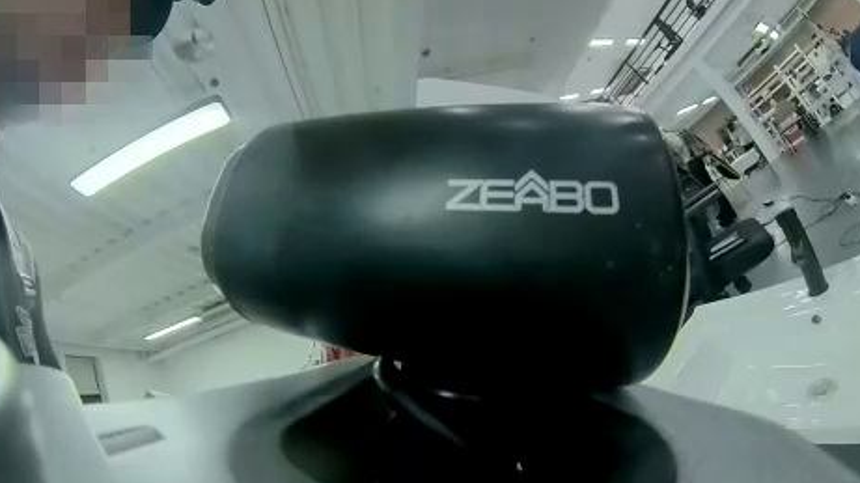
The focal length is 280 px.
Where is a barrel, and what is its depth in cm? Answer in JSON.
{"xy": [454, 241], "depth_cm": 6.6}
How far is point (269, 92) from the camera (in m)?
1.603
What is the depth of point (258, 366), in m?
3.585
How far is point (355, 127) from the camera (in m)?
0.085
